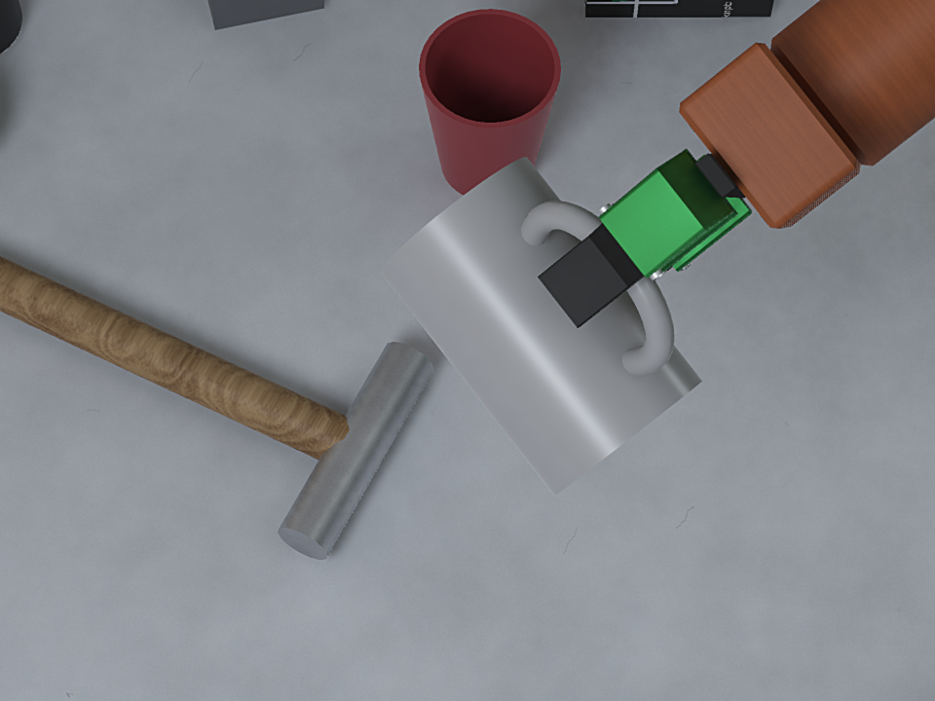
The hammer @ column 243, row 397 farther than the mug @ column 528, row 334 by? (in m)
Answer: 0.33 meters.
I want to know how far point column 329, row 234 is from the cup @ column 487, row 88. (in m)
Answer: 0.11 meters.
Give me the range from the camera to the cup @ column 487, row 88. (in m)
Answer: 1.27 meters.
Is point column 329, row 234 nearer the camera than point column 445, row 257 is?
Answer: Nope.
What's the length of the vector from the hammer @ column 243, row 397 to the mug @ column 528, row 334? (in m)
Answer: 0.35 meters.
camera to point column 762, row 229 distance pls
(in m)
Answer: 1.27 meters.
